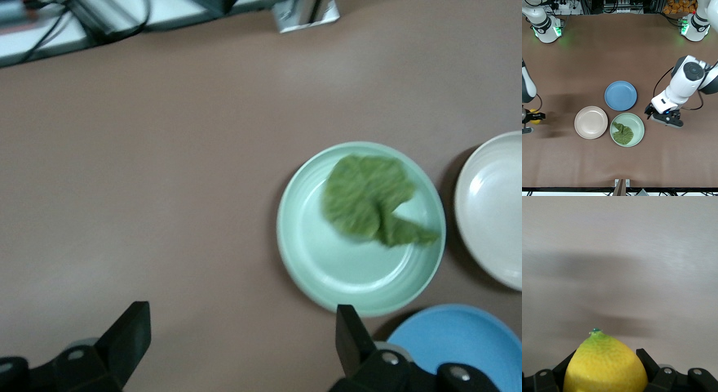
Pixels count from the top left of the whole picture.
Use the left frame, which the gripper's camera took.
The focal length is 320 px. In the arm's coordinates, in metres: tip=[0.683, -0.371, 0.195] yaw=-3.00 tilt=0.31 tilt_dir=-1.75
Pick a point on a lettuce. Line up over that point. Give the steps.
Lettuce: pixel (365, 198)
Where the gripper would land: (238, 289)
Error right in the picture ~ 0.153 m
Error up in the picture ~ 0.103 m
Picture right, in the arm's axes = (cos(yaw), sin(yaw)) = (cos(-3.00), sin(-3.00)) = (-0.990, -0.141)
Picture up, in the arm's axes = (-sin(yaw), cos(yaw)) = (0.141, -0.990)
Move = error right * picture right + error up * picture up = 0.153 * (-0.990, -0.141) + 0.103 * (0.141, -0.990) = (-0.137, -0.124) m
Target = tip + move = (0.683, -0.371) + (-0.137, -0.124) = (0.546, -0.495) m
Length of the move = sqrt((-0.137)**2 + (-0.124)**2) = 0.185 m
Lined up already (within 0.02 m)? 0.185 >= 0.02, so no
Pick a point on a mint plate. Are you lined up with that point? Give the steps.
Mint plate: pixel (295, 246)
Where the gripper would land: (238, 289)
Error right in the picture ~ 0.066 m
Error up in the picture ~ 0.048 m
Picture right, in the arm's axes = (cos(yaw), sin(yaw)) = (cos(-3.00), sin(-3.00)) = (-0.990, -0.141)
Picture up, in the arm's axes = (-sin(yaw), cos(yaw)) = (0.141, -0.990)
Move = error right * picture right + error up * picture up = 0.066 * (-0.990, -0.141) + 0.048 * (0.141, -0.990) = (-0.059, -0.057) m
Target = tip + move = (0.683, -0.371) + (-0.059, -0.057) = (0.624, -0.428) m
Length of the move = sqrt((-0.059)**2 + (-0.057)**2) = 0.082 m
Lined up (within 0.02 m)? 0.082 >= 0.02, so no
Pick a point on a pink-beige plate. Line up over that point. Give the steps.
Pink-beige plate: pixel (493, 208)
Where the gripper would land: (238, 289)
Error right in the picture ~ 0.329 m
Error up in the picture ~ 0.093 m
Picture right, in the arm's axes = (cos(yaw), sin(yaw)) = (cos(-3.00), sin(-3.00)) = (-0.990, -0.141)
Picture up, in the arm's axes = (-sin(yaw), cos(yaw)) = (0.141, -0.990)
Move = error right * picture right + error up * picture up = 0.329 * (-0.990, -0.141) + 0.093 * (0.141, -0.990) = (-0.313, -0.138) m
Target = tip + move = (0.683, -0.371) + (-0.313, -0.138) = (0.370, -0.509) m
Length of the move = sqrt((-0.313)**2 + (-0.138)**2) = 0.342 m
Lined up already (within 0.02 m)? 0.342 >= 0.02, so no
